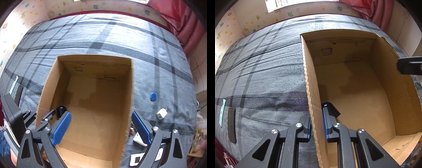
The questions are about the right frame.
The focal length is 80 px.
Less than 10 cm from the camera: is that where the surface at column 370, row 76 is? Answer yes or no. No.
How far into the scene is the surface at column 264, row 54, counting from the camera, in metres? 0.313 m.
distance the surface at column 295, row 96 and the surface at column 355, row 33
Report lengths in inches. 8.9 in.
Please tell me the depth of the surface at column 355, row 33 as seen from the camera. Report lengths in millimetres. 147 mm.
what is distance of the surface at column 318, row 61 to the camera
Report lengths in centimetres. 22.0 cm.
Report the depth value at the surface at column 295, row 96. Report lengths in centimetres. 19.8 cm.
